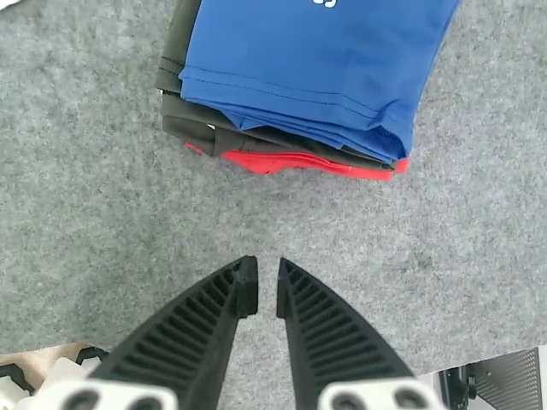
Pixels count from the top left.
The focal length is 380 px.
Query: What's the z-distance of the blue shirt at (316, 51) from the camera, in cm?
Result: 22.2 centimeters
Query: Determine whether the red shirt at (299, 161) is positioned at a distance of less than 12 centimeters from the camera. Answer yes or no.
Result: No
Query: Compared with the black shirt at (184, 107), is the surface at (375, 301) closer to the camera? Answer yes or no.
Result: No
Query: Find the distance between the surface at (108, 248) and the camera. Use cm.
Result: 25.7 centimeters
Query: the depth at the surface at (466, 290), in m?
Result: 0.333 meters
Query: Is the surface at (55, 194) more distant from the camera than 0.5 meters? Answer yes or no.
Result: No
